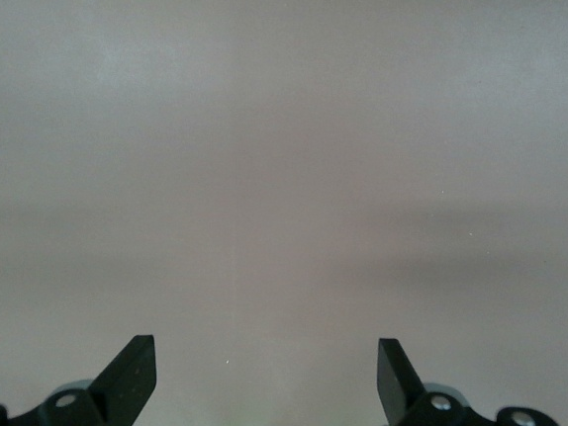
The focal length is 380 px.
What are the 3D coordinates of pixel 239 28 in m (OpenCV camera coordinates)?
(-0.058, -0.246, 0.505)

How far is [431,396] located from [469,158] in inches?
19.79

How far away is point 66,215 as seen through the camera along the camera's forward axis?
57.4 centimetres

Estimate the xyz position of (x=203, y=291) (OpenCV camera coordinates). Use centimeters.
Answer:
(-12.4, 12.1, 59.7)

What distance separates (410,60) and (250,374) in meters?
0.535

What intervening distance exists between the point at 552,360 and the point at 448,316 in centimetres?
19.3

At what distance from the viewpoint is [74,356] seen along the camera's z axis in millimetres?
631

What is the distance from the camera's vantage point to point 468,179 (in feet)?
1.785

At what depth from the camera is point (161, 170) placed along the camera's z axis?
0.553 metres

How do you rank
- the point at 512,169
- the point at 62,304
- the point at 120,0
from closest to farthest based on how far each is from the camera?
the point at 120,0 → the point at 512,169 → the point at 62,304

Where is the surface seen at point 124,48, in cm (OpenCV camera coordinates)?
(-21.5, -22.2, 51.6)

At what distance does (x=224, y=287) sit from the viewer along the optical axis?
0.594 m

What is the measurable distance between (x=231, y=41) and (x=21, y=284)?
488 mm

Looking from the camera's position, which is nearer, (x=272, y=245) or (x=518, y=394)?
(x=272, y=245)

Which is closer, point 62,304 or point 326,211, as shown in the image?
point 326,211

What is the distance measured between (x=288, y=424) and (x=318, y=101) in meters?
0.530

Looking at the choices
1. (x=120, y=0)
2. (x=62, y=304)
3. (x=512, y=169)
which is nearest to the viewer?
(x=120, y=0)

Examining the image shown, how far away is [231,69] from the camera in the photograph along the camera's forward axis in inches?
20.37

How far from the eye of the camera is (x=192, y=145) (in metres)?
0.543

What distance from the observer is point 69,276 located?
1.959 ft

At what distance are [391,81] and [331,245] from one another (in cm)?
24.8

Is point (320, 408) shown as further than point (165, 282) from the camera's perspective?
Yes

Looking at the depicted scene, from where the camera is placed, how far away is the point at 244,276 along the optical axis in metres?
0.589
